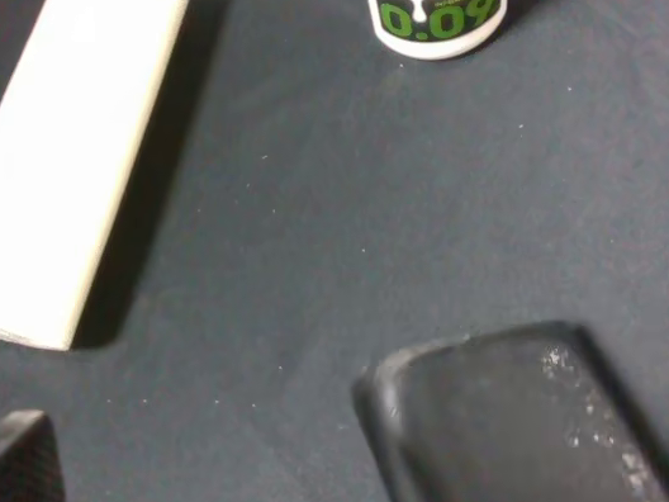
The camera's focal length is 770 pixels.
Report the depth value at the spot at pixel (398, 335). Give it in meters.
0.263 m
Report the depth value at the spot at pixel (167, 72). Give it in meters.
0.321 m
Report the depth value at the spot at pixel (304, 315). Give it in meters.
0.273 m
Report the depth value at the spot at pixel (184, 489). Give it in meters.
0.260 m
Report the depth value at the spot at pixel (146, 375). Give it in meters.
0.276 m
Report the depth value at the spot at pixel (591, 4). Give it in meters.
0.295 m
